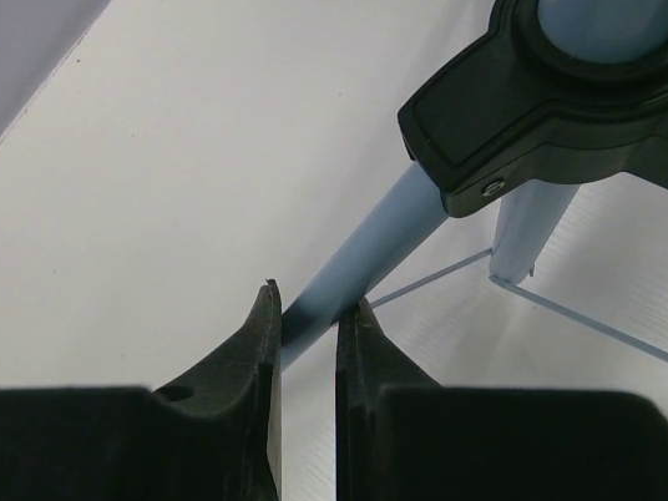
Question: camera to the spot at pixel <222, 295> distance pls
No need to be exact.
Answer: approximately 0.34 meters

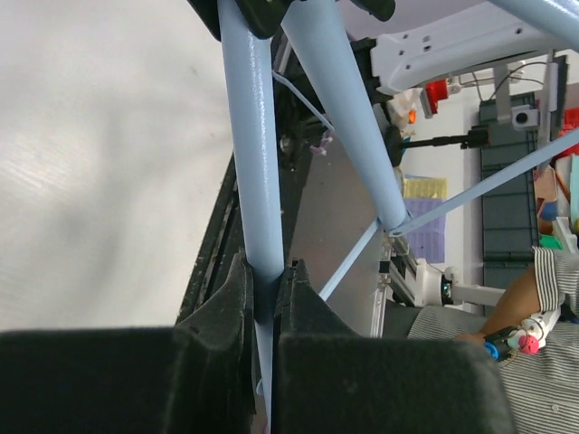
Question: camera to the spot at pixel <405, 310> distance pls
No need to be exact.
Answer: approximately 1.00 meters

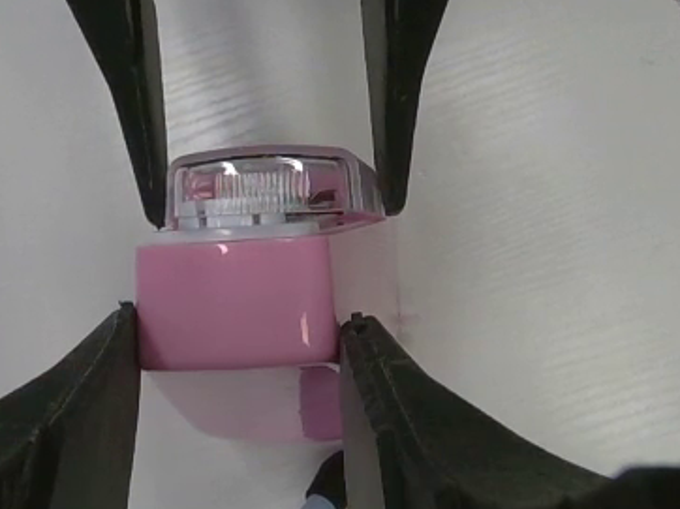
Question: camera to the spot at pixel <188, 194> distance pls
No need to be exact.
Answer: approximately 0.15 meters

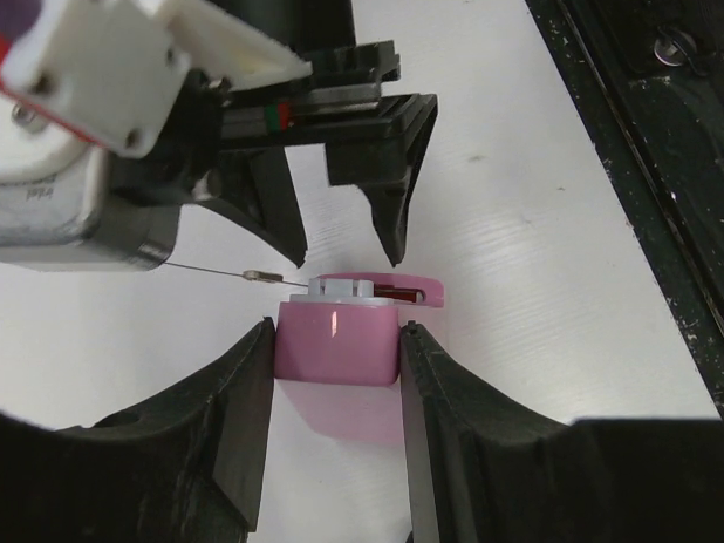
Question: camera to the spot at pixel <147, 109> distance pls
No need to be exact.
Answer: approximately 0.08 meters

